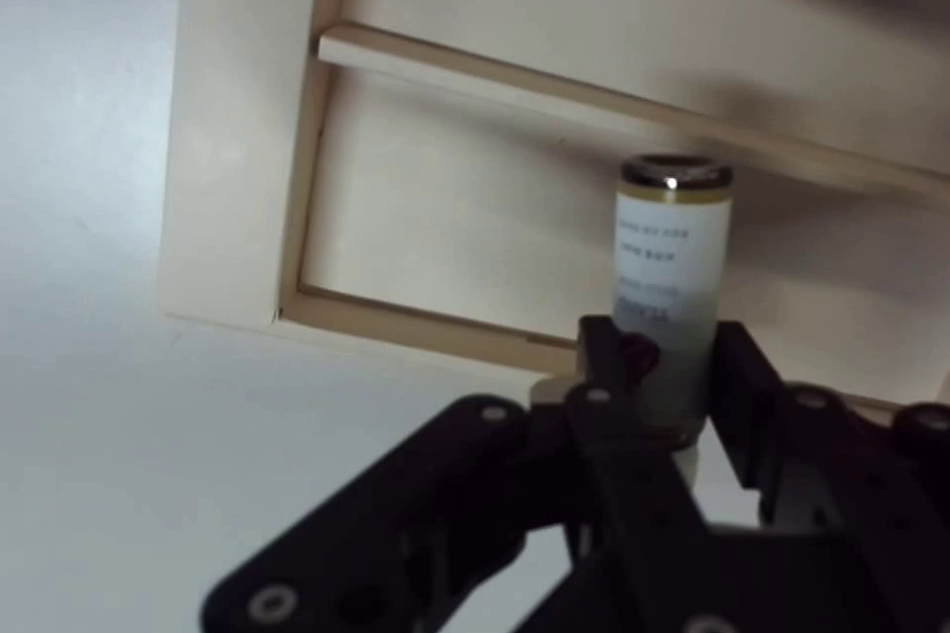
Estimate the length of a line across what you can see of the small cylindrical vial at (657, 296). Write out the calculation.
Real size ≈ 2.3 cm
Edge pixels: (614, 292), (719, 302)
Apparent size = √((719 - 614)² + (302 - 292)²) = 105 px
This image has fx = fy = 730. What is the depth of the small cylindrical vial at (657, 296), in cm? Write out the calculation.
Distance = focal length · real size / apparent size = 730 · 2.3 / 105 = 16.0 cm
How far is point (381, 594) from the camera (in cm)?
8.5
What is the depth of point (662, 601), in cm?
7.4
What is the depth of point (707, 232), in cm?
15.3
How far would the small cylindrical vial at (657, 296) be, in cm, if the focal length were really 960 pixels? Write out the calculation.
Distance = focal length · real size / apparent size = 960 · 2.3 / 105 = 21.0 cm
